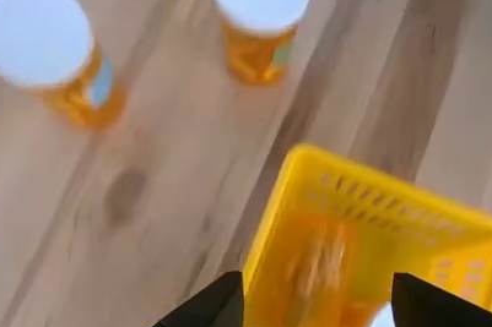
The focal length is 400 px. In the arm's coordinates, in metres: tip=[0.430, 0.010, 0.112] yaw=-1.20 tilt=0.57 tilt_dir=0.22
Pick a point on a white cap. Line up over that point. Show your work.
White cap: at (31, 30)
Spot straight below the gripper: (290, 292)
Error right in the image ≈ -0.114 m
Error up in the image ≈ 0.107 m
Image right, in the arm's axes = (cos(yaw), sin(yaw)) = (cos(-1.20), sin(-1.20)) = (0.362, -0.932)
Image up, in the arm's axes = (-sin(yaw), cos(yaw)) = (0.932, 0.362)
Move = error right · image right + error up · image up = -0.114 · (0.362, -0.932) + 0.107 · (0.932, 0.362) = (0.058, 0.145) m
Target = tip + move = (0.430, 0.010) + (0.058, 0.145) = (0.488, 0.155) m
Length of the move = √(0.058² + 0.145²) = 0.156 m
Lined up before the move (within 0.02 m)? 0.156 ≥ 0.02, so no
